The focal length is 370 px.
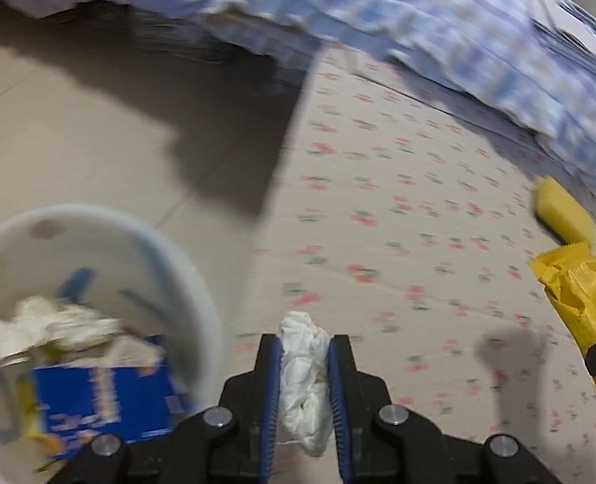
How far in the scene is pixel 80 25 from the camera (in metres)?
0.810

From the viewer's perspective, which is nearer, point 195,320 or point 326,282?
point 195,320

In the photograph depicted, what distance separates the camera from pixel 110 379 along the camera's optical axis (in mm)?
197

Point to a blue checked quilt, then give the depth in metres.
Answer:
(379, 2), 0.358 metres

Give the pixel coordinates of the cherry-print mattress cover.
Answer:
[408,215]

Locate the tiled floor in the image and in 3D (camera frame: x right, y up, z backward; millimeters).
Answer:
[41,120], at (-541, 261, -599)

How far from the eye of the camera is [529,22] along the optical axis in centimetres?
32.6

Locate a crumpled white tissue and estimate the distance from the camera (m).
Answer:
(305, 381), 0.113 m

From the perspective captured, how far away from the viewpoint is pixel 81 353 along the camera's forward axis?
21.6 cm

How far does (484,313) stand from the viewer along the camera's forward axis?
9.74 inches

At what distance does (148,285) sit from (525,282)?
1.039 ft

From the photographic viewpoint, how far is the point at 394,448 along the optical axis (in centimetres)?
6.8

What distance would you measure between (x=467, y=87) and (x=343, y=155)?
0.673ft

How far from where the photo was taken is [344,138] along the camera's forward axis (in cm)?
30.2

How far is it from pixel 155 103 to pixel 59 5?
39.3 centimetres

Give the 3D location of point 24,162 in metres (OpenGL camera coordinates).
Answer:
(-0.520, 0.158, -0.540)

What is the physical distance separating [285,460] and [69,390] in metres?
0.135

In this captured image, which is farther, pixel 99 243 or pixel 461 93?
pixel 461 93

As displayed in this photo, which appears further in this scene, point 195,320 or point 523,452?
point 195,320

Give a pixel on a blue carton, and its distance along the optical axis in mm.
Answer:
(106,404), 189 mm

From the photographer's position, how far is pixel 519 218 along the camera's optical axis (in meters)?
0.329

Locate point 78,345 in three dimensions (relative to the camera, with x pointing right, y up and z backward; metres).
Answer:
(-0.151, -0.069, -0.210)
